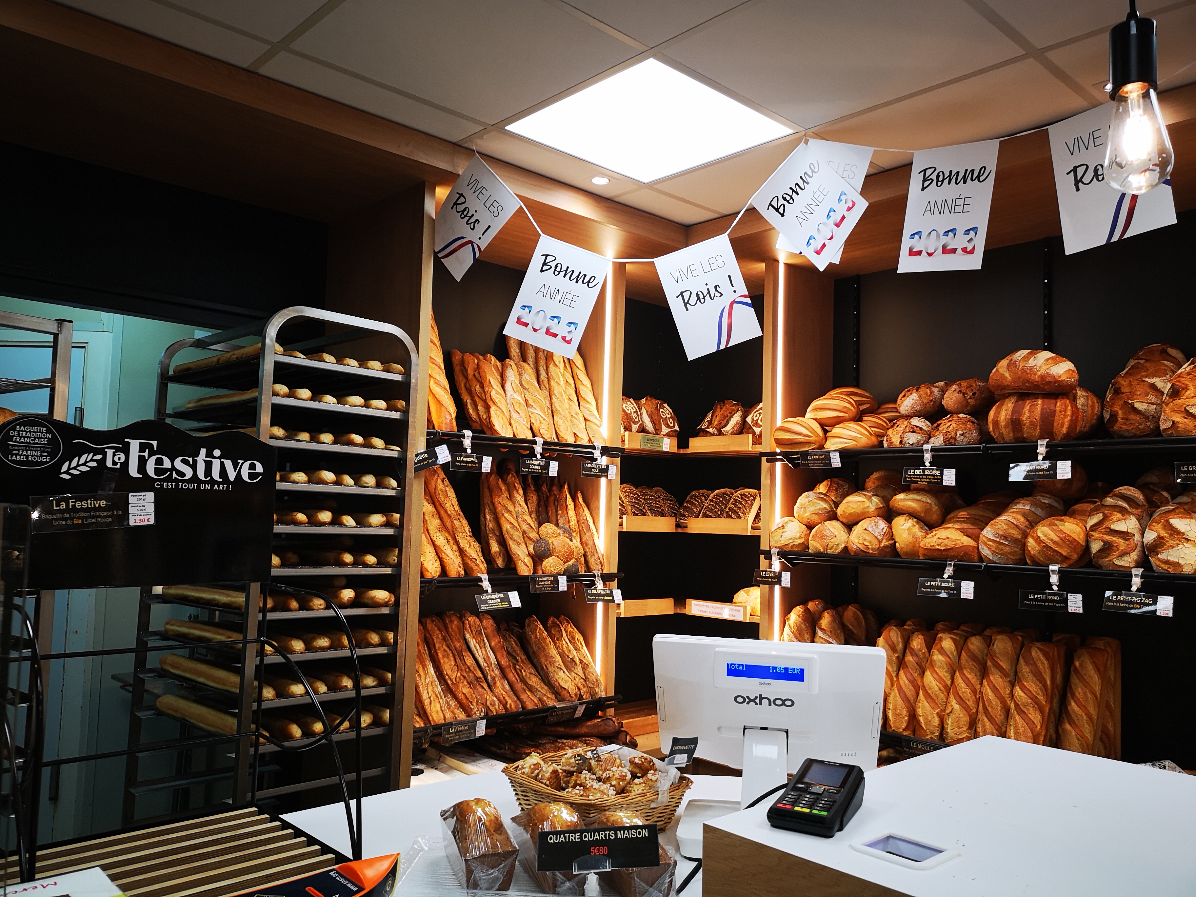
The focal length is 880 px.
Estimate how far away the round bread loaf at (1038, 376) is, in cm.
318.4
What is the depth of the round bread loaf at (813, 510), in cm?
389.8
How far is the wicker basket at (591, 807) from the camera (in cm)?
155.6
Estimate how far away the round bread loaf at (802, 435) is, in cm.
388.9
